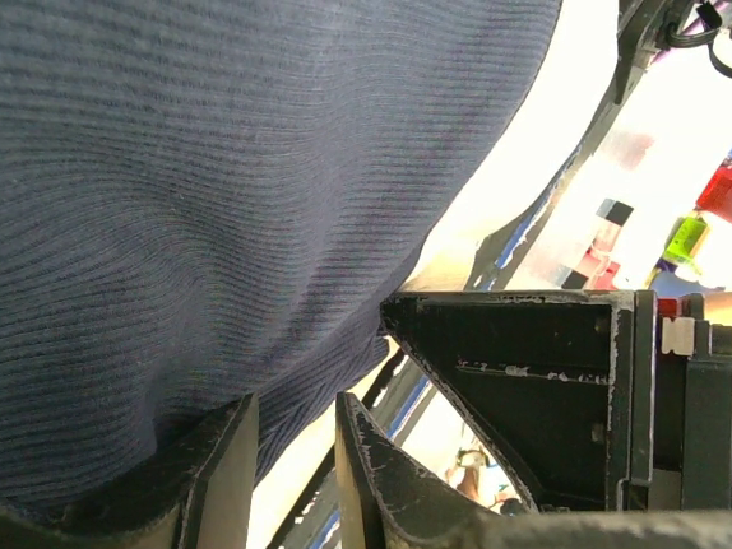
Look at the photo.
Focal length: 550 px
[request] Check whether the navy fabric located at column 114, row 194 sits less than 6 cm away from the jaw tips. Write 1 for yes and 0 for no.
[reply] 0
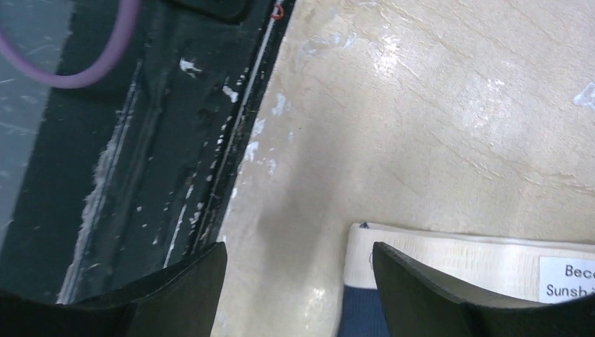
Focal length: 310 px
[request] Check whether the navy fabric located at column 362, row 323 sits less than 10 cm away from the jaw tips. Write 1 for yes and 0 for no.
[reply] 1
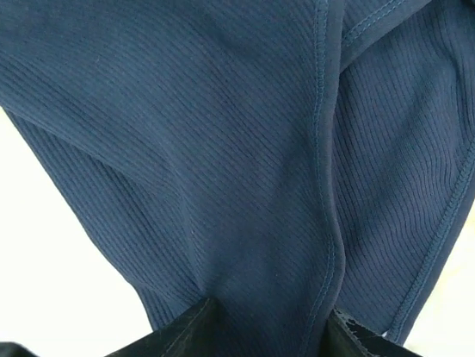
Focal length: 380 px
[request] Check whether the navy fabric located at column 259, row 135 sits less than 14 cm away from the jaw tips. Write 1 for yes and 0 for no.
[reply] 1
